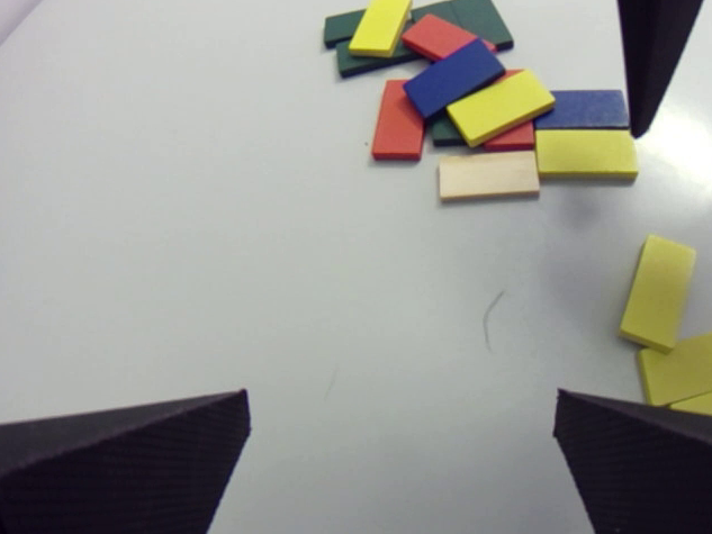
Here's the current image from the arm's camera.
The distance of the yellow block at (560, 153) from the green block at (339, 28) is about 0.135 m.
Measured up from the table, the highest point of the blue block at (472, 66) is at 0.018 m.
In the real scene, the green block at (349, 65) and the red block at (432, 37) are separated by 0.043 m, point to point.
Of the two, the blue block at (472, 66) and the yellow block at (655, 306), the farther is the blue block.
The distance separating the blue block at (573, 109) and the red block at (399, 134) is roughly 0.076 m.
